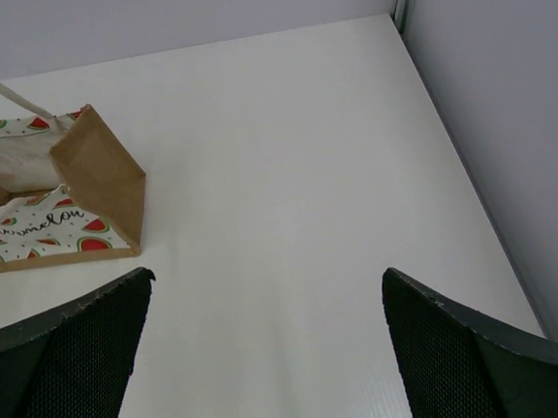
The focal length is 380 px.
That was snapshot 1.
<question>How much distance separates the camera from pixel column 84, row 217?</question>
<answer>43.9 cm.</answer>
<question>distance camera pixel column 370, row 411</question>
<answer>38.4 cm.</answer>
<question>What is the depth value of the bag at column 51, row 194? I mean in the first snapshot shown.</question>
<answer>36.8 cm.</answer>
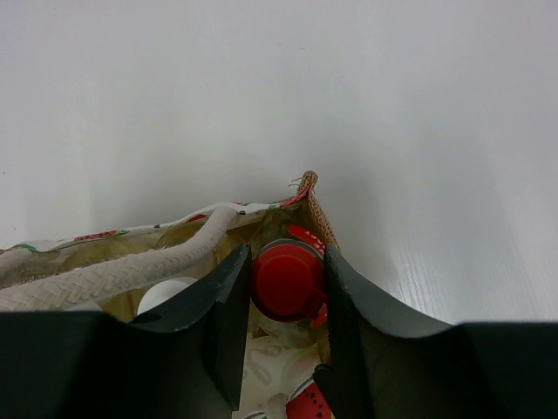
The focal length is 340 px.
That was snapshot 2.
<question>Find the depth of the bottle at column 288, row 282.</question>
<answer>12.2 cm.</answer>
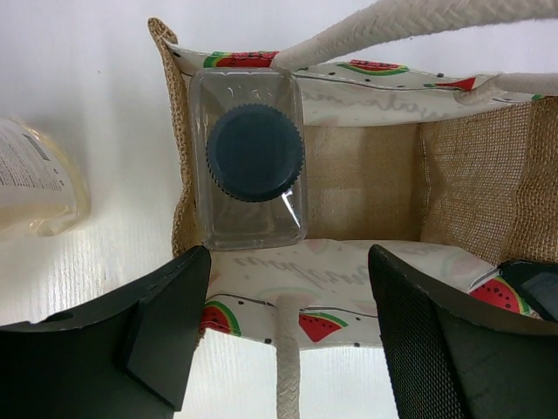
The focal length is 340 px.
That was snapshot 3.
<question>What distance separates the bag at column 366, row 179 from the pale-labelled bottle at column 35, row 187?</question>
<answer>25.1 cm.</answer>
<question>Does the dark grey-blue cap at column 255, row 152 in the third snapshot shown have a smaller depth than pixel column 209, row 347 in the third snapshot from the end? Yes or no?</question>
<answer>Yes.</answer>
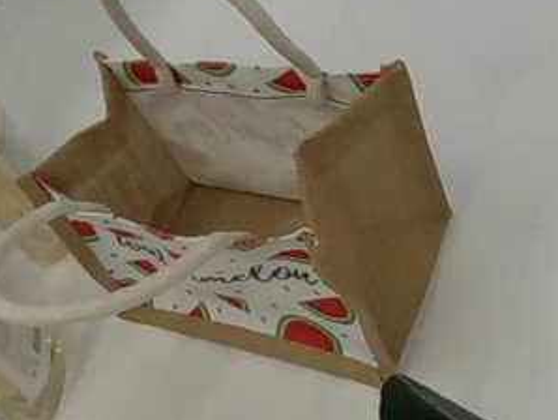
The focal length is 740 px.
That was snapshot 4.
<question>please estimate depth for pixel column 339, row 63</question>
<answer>66.0 cm.</answer>
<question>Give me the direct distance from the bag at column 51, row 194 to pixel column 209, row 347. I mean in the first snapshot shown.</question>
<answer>23.6 cm.</answer>
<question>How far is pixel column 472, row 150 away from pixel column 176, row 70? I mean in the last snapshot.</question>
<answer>22.4 cm.</answer>
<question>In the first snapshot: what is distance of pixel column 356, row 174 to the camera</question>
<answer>54.2 cm.</answer>
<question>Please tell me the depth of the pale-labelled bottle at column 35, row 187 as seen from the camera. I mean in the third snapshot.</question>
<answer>19.9 cm.</answer>
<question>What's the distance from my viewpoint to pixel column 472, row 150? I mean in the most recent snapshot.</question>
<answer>55.8 cm.</answer>
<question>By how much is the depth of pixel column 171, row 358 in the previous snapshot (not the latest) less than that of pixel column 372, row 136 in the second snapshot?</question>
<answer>23.4 cm.</answer>
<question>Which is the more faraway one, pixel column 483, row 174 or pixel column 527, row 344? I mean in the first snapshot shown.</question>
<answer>Pixel column 483, row 174.</answer>
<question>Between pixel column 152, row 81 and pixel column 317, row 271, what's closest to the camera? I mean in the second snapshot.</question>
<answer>Pixel column 317, row 271.</answer>
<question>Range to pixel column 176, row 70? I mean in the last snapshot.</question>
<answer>47.5 cm.</answer>
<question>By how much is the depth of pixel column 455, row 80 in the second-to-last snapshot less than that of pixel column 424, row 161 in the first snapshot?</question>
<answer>37.5 cm.</answer>
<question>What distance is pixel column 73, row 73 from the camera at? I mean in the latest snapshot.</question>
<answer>77.9 cm.</answer>
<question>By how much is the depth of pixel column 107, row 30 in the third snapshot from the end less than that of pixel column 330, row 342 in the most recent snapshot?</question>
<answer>10.2 cm.</answer>
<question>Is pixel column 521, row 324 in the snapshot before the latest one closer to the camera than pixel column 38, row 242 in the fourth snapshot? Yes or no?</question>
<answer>Yes.</answer>
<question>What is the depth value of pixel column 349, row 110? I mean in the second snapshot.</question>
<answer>34.3 cm.</answer>
